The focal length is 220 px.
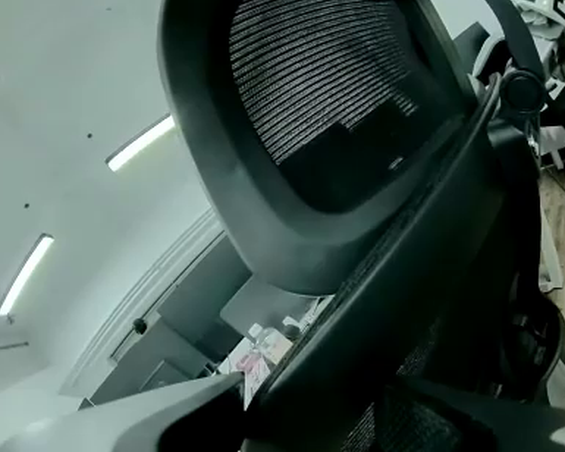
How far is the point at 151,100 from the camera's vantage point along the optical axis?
2376mm

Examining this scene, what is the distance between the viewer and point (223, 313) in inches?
28.03

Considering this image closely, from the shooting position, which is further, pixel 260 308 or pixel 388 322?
pixel 260 308

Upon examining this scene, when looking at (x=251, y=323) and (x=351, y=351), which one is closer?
(x=351, y=351)

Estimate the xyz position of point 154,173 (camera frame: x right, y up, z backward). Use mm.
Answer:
(-1729, 752, -2895)

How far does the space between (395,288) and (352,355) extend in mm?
38

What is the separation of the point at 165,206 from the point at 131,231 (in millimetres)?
562

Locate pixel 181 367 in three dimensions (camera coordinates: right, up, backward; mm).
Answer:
(-466, -600, -813)

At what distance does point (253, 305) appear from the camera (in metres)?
0.742

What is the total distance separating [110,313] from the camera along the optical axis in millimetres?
2469

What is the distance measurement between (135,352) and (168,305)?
0.250 m

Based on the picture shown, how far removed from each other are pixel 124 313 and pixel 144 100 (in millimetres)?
2621

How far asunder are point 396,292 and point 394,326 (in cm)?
1.7

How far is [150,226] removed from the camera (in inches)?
112.81

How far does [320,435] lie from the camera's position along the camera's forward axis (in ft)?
0.259

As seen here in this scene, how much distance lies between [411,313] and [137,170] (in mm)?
3425

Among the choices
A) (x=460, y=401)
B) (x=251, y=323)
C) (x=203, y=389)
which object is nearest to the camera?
(x=460, y=401)

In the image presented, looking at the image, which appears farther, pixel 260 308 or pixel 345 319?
pixel 260 308

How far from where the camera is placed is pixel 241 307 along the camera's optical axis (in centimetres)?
73.1

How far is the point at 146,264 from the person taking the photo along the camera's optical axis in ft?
9.129

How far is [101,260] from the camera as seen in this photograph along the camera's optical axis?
2555mm

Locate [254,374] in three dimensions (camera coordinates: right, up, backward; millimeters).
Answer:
(-93, -434, -560)

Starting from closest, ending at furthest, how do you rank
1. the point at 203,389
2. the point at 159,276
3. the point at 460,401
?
the point at 460,401 < the point at 203,389 < the point at 159,276
